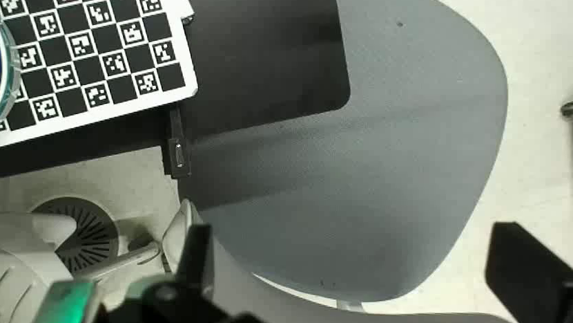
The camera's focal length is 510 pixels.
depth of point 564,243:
158.3 cm
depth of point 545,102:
151.6 cm
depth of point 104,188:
116.7 cm
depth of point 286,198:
76.7 cm
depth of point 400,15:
79.1 cm
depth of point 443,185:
83.4 cm
